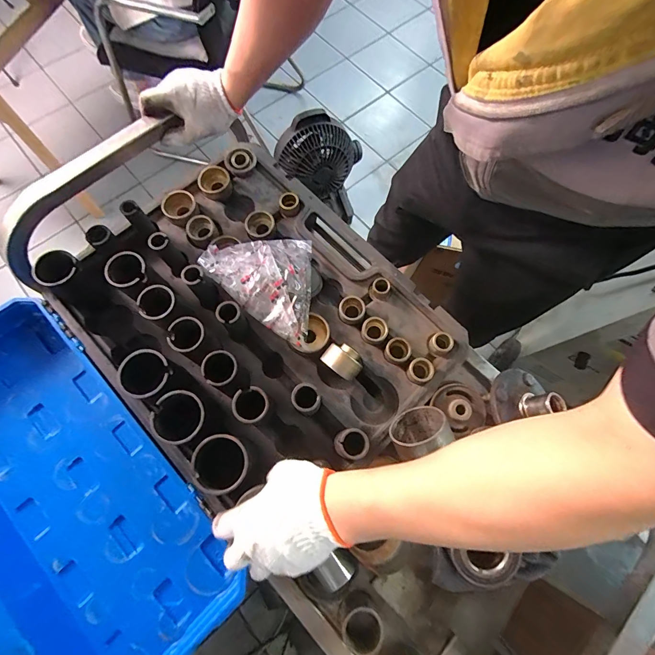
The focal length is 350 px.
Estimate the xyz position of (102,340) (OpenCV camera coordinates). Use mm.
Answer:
(-331, 18, 513)

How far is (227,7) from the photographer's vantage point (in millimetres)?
1163

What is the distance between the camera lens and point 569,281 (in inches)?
20.00

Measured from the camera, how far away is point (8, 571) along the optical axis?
0.435 meters

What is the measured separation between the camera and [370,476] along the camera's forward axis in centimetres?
30.5

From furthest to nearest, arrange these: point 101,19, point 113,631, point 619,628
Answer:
point 101,19 → point 113,631 → point 619,628

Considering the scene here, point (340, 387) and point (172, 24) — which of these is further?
point (172, 24)

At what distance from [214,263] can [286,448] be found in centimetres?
28.6

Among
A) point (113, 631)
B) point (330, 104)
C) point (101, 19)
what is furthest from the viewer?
point (330, 104)

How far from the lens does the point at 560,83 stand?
0.149 meters

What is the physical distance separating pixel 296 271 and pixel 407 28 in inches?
84.83

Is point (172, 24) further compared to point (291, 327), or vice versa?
point (172, 24)

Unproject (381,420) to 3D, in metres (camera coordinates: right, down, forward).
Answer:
(0.075, 0.129, 0.485)

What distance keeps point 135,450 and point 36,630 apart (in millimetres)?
213

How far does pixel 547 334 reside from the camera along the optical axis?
103.7cm

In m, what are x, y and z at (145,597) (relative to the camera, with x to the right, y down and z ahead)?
(-0.235, 0.348, 0.451)

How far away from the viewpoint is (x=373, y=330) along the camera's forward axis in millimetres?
527

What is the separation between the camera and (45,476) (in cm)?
49.4

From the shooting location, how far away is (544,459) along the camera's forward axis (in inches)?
9.41

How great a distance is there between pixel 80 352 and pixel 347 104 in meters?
1.749

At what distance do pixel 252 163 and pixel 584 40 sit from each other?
0.537 metres

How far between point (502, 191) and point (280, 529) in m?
0.423

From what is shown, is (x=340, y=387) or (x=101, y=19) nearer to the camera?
(x=340, y=387)
